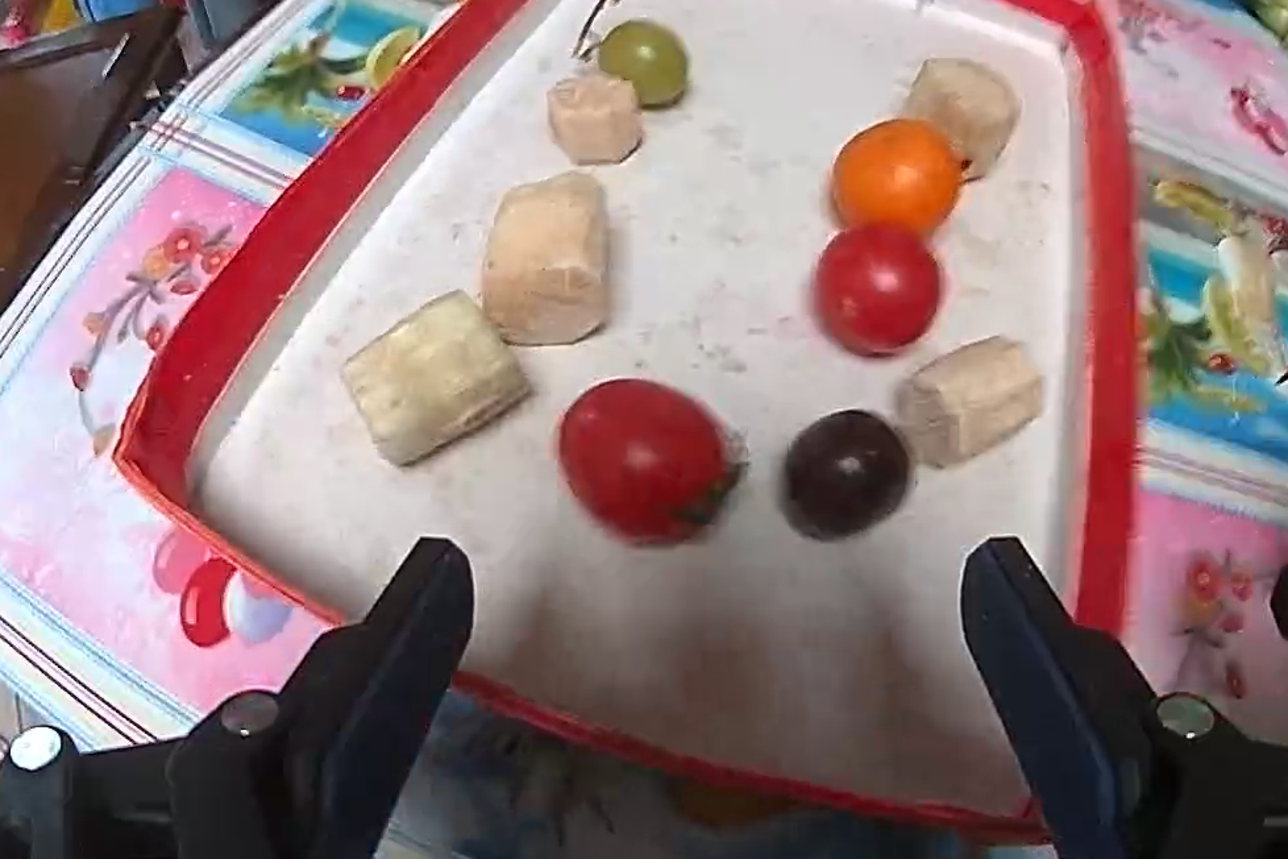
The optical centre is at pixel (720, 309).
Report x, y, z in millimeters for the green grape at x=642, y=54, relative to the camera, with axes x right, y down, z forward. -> -21, -82, 227
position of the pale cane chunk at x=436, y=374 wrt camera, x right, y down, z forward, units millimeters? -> -55, 8, 154
